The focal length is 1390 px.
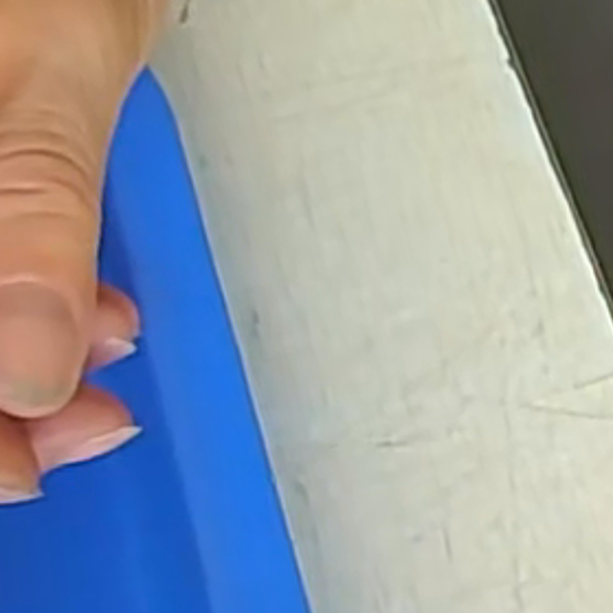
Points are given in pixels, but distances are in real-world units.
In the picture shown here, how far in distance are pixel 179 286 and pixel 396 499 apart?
2.23 inches

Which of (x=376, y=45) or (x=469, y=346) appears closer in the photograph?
(x=469, y=346)

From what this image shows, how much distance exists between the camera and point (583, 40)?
1.219m

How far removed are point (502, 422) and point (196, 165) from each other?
8.0cm

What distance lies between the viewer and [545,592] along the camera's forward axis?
0.246 metres

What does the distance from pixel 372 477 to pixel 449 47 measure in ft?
0.319

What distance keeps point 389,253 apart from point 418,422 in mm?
36

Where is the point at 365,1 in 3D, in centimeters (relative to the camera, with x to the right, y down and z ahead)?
(1.3, -6.7, 30.1)

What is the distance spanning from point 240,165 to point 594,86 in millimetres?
965

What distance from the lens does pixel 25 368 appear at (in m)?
0.166

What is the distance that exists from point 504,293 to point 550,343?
0.043 ft

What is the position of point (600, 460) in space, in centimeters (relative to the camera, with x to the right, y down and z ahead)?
(5.3, 2.7, 25.7)

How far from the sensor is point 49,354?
0.168 meters

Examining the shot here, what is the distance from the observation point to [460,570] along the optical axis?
248 mm

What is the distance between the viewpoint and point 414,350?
0.869 ft

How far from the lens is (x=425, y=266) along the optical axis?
0.897 ft

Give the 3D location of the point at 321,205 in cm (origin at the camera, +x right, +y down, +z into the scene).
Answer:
(0.3, -2.0, 27.9)

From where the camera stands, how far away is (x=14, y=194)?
17.2cm

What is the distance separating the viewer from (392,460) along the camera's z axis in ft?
0.838
